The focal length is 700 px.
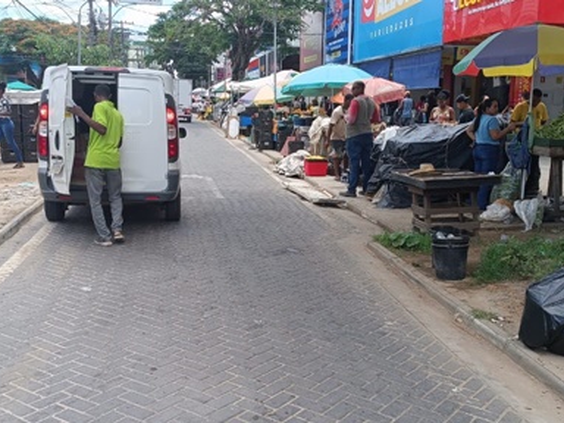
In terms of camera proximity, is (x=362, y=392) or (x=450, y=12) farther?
(x=450, y=12)

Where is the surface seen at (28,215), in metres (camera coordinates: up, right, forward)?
(-0.05, -3.64, 10.10)

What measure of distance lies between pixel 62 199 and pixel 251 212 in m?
3.18

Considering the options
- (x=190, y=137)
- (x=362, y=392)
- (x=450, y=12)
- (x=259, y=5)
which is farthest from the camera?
(x=259, y=5)

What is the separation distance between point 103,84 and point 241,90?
25506 millimetres

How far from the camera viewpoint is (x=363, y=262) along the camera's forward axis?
7.96 metres

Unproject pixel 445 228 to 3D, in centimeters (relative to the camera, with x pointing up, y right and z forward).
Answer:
(-18, 171, 723)

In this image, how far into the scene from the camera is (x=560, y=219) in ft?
30.7

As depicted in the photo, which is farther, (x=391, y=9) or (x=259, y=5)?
(x=259, y=5)

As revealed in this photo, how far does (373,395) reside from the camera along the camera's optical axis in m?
4.28

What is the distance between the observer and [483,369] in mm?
4806

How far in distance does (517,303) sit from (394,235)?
103 inches

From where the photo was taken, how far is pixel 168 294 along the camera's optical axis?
6.37m

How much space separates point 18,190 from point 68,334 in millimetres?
7806

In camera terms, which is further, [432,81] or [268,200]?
[432,81]

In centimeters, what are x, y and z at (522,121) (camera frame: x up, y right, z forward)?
(135, 359, 1037)

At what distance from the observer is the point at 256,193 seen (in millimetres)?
13387

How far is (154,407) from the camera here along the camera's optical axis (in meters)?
4.04

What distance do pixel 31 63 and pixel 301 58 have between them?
31.9 metres

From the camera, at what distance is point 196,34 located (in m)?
46.3

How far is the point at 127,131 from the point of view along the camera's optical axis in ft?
28.6

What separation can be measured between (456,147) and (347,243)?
9.92 feet

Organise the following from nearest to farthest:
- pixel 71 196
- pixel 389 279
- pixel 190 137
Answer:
pixel 389 279 → pixel 71 196 → pixel 190 137
